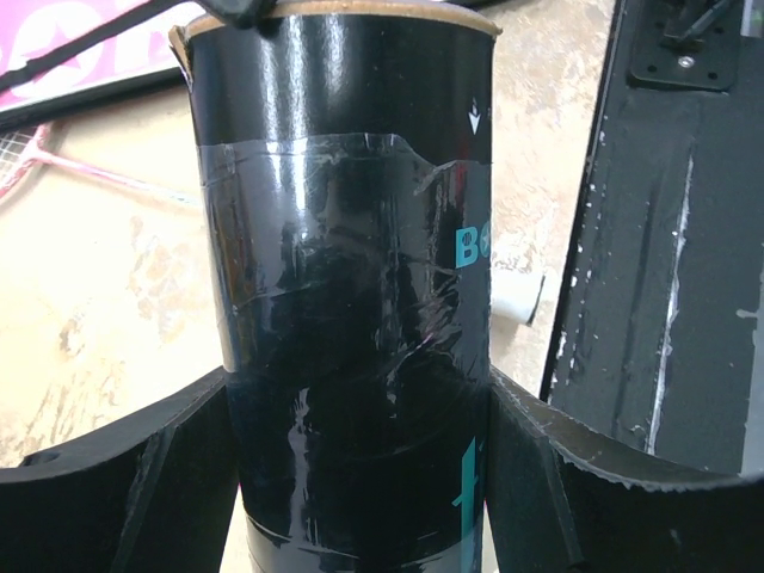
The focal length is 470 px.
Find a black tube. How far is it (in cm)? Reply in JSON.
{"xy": [346, 215], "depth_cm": 8.0}
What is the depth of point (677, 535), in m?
0.049
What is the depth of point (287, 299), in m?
0.085
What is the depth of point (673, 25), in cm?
34.4
